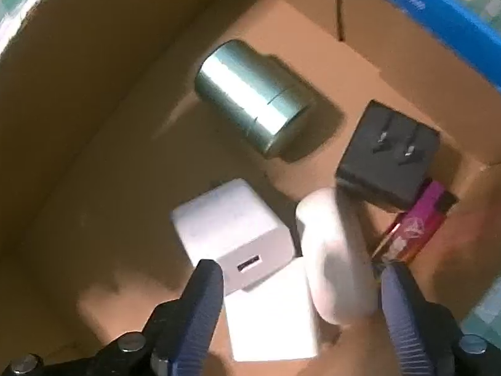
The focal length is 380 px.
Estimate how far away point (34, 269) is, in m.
0.243
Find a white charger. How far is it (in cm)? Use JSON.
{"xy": [229, 228], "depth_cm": 18.3}
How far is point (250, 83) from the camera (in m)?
0.197
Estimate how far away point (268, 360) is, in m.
0.193
